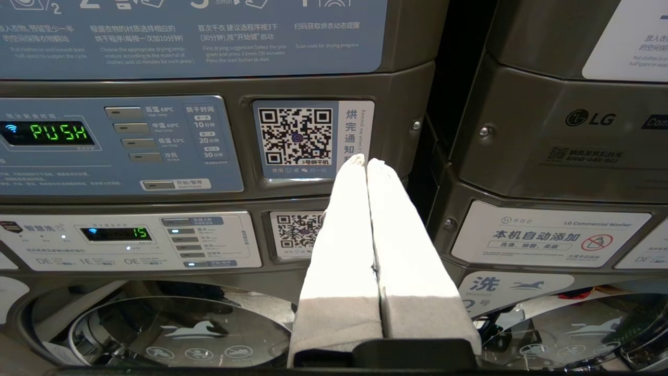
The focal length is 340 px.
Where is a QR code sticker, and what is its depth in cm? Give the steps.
Pixel: (295, 128)
Edge pixels: (262, 136), (332, 136)
Apparent size = 332 - 262 = 70 px
Physical size ≈ 6.1 cm
Depth = focal length · physical size / apparent size = 340 · 6.1 / 70 = 29.6 cm
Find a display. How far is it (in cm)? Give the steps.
Pixel: (112, 234)
Edge pixels: (84, 234), (149, 233)
Apparent size = √((149 - 84)² + (234 - 233)²) = 65 px
Physical size ≈ 7.1 cm
Depth = focal length · physical size / apparent size = 340 · 7.1 / 65 = 37.1 cm
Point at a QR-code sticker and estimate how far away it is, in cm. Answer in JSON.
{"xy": [295, 225], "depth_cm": 38.5}
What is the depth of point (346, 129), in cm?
29.8
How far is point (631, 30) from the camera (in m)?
0.234
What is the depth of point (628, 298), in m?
0.551
